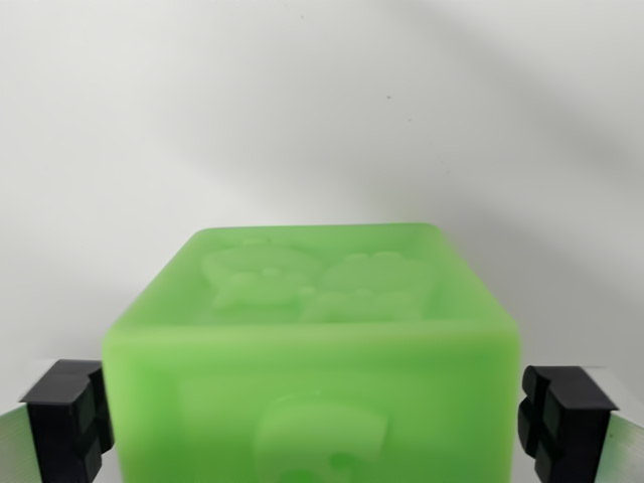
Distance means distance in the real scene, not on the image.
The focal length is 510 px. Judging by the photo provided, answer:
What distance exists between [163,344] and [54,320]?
68 millimetres

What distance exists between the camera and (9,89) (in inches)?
4.10

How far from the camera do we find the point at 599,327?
121 millimetres

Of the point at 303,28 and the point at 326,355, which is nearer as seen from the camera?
the point at 326,355

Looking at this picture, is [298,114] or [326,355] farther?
[298,114]

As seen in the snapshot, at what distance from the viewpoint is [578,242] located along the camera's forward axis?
0.376 ft

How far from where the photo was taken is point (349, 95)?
0.10 metres

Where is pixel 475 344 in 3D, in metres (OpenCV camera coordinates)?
(0.020, 0.014, 0.069)

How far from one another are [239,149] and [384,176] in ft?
0.10

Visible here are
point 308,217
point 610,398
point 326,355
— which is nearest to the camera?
point 326,355

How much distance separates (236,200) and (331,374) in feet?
0.18

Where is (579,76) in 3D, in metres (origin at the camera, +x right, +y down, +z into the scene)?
(0.051, -0.034, 0.104)

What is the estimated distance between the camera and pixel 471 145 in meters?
0.11

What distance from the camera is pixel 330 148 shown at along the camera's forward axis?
0.355 ft

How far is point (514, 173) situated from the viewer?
0.361 ft

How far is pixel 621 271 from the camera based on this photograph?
11.7 cm

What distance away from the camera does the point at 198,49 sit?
102 millimetres

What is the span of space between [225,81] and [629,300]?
103 mm

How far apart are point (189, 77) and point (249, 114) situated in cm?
1.4

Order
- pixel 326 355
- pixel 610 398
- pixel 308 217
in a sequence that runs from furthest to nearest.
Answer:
pixel 308 217, pixel 610 398, pixel 326 355

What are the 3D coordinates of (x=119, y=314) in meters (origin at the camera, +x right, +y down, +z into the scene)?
(-0.049, 0.017, 0.119)

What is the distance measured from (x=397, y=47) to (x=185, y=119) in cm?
4.6
